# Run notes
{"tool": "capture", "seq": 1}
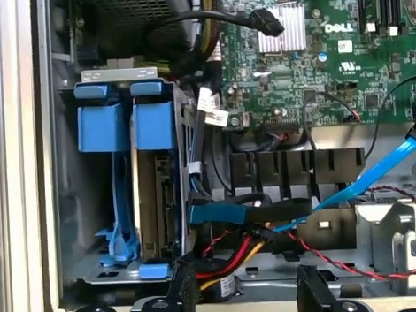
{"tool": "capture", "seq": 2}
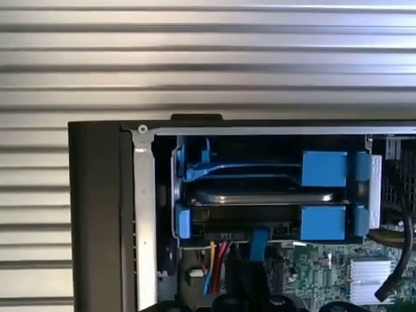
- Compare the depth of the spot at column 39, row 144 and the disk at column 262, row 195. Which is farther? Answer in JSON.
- {"answer": "spot at column 39, row 144"}
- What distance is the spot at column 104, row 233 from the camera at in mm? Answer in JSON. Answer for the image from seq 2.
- {"answer_mm": 193}
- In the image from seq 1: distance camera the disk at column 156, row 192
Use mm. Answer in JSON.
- {"answer_mm": 207}
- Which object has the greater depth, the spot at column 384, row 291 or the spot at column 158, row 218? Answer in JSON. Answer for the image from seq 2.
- {"answer": "spot at column 384, row 291"}
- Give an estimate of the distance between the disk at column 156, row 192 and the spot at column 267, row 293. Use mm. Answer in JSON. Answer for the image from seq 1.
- {"answer_mm": 95}
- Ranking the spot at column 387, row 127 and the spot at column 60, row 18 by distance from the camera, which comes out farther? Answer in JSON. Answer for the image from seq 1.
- {"answer": "spot at column 387, row 127"}
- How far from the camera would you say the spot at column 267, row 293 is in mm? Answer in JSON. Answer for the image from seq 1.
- {"answer_mm": 221}
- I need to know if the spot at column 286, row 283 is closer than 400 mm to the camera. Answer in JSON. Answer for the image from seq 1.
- {"answer": true}
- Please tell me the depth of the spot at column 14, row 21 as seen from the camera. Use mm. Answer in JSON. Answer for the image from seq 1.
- {"answer_mm": 369}
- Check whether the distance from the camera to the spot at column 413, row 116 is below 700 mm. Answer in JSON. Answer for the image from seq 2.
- {"answer": true}
